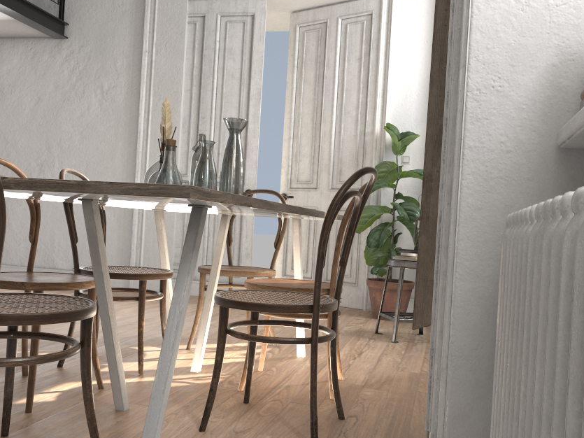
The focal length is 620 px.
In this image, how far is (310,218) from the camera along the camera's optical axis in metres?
3.26

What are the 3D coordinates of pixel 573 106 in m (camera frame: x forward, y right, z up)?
(1.36, 0.62, 0.25)

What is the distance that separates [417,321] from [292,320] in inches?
107

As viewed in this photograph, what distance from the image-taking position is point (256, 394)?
2559 mm

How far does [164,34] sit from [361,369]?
4.17m

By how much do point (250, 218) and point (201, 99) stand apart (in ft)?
4.08

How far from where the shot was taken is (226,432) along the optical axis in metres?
2.07

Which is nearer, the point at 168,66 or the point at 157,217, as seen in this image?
the point at 157,217

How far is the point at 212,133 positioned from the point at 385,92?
166 centimetres

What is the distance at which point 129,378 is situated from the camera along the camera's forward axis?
8.88ft

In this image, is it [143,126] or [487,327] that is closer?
[487,327]

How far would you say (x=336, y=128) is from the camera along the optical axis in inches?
228

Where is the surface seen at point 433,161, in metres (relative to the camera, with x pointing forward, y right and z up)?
(2.04, 0.47, 0.19)

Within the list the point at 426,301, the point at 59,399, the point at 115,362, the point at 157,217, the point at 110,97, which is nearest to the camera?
the point at 426,301

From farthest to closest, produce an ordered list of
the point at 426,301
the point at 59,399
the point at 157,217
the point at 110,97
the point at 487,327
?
1. the point at 110,97
2. the point at 157,217
3. the point at 59,399
4. the point at 426,301
5. the point at 487,327

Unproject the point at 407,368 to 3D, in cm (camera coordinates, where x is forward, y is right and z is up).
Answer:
(321, 60, -78)

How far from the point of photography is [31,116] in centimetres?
637

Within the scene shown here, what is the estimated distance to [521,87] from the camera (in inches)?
54.8

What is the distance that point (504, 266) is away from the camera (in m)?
1.18

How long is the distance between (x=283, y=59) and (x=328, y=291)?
4447 cm

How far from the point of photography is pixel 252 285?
2639 millimetres

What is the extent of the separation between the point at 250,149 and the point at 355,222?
3.65 metres

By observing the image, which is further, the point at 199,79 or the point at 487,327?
the point at 199,79
